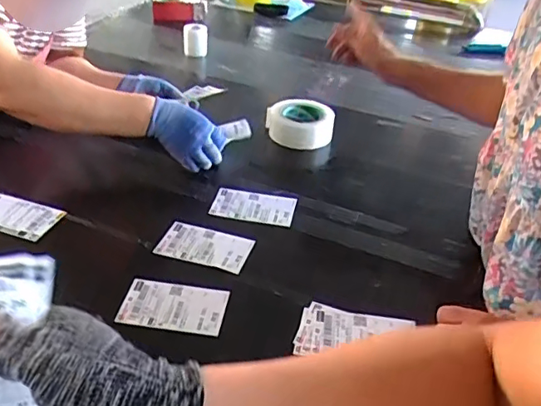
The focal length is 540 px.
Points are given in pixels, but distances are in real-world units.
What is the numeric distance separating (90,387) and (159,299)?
52.5cm

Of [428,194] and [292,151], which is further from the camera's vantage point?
[292,151]

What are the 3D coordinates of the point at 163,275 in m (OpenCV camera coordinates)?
(-0.162, 0.110, 0.818)

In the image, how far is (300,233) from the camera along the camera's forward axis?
95.5 cm

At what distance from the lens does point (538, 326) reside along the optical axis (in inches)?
14.18

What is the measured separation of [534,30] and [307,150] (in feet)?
2.494

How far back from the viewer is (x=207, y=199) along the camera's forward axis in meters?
1.061

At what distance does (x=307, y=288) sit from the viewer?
32.94 inches

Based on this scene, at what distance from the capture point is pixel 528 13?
2.564ft

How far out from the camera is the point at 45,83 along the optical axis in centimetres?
96.6

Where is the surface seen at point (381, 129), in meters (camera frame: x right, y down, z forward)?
(0.376, -0.248, 1.834)

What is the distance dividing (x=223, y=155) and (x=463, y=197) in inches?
23.36

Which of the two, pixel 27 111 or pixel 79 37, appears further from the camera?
pixel 79 37

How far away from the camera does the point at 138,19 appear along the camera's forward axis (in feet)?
6.068

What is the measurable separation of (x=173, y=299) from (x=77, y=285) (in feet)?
0.568

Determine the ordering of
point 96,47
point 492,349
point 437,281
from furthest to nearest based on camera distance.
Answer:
point 96,47, point 437,281, point 492,349

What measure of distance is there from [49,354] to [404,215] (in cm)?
106.4

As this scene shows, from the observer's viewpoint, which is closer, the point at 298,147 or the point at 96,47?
the point at 298,147

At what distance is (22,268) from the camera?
0.979 feet

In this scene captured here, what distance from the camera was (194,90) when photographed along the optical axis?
1.455 m

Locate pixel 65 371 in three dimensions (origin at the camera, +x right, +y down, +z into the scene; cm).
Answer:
(-9.4, 7.7, 24.7)

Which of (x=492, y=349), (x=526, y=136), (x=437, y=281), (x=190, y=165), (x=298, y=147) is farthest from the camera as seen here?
(x=298, y=147)

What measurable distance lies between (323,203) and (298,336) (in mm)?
400
